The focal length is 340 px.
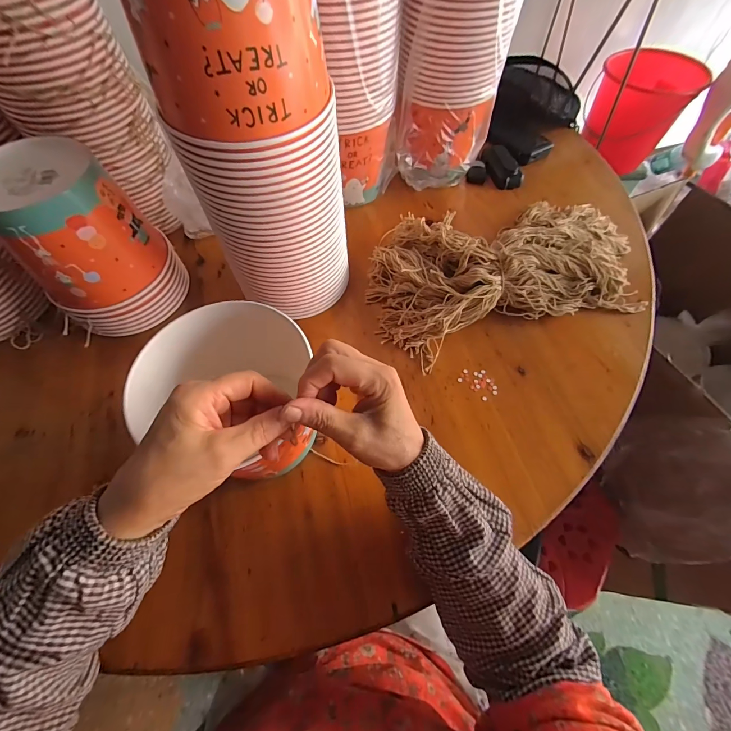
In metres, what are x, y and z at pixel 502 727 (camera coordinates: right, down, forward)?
(0.104, 0.275, 0.256)

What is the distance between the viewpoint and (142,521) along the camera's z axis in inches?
7.56

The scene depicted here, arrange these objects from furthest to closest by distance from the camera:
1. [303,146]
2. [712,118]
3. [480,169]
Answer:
1. [712,118]
2. [480,169]
3. [303,146]

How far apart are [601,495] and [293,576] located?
1.910 ft

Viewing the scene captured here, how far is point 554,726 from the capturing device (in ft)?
0.758

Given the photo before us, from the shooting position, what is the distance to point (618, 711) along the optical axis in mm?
238

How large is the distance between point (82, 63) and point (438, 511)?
618 millimetres

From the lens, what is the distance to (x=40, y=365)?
0.465m

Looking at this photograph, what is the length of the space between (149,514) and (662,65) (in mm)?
1874

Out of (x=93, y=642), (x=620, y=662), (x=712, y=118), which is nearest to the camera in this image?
(x=93, y=642)

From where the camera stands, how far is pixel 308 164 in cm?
36.4

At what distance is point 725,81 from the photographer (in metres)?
1.015

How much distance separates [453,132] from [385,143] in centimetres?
11.3

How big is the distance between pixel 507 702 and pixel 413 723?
0.081 metres

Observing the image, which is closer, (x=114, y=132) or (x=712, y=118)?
(x=114, y=132)

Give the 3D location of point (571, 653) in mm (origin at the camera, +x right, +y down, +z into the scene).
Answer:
(164, 229, 268)

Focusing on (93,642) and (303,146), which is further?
(303,146)

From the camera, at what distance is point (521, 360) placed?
454 millimetres

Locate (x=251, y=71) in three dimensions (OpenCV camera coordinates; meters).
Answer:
(-0.083, -0.214, 0.246)

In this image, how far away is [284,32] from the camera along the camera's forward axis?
0.794ft

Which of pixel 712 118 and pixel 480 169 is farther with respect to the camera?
pixel 712 118

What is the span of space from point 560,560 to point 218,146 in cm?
76.4

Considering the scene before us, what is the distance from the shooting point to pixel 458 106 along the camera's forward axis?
51.0 centimetres
